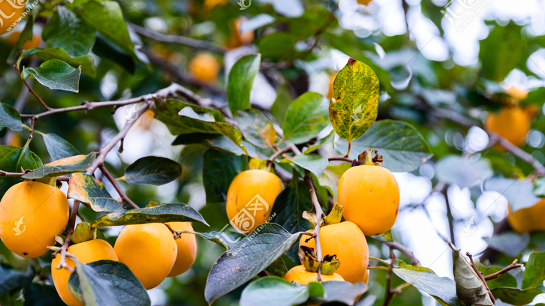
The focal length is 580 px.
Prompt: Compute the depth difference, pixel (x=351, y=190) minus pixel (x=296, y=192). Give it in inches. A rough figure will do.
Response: -3 in

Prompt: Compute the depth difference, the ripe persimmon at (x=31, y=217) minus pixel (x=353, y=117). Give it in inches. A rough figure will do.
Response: -3 in

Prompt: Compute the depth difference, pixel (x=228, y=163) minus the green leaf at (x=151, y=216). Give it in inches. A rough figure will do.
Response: 8 in

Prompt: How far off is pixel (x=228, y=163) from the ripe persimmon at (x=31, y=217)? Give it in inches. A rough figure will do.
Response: 10 in

